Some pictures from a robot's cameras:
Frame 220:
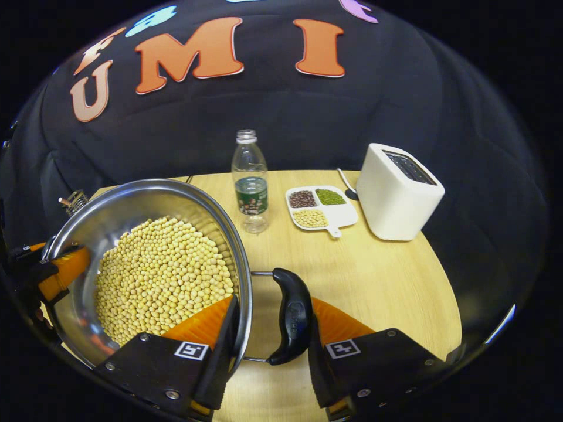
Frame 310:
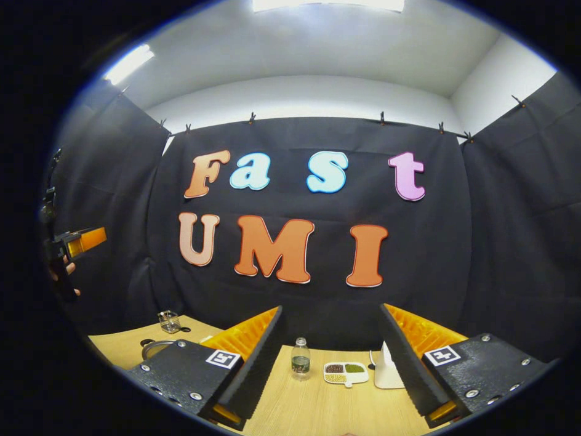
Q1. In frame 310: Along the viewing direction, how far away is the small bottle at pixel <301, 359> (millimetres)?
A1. It's about 426 mm away.

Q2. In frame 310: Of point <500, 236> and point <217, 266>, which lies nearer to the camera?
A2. Point <500, 236>, it seems.

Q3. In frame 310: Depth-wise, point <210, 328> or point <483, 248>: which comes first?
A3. Point <483, 248> sits closer.

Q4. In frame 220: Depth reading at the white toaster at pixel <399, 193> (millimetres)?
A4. It's 299 mm away.

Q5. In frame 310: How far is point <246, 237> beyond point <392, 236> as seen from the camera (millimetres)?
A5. Close to 122 mm.

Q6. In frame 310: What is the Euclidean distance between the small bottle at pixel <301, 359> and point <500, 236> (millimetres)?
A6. The distance is about 880 mm.

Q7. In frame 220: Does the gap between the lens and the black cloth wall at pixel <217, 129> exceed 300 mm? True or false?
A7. true

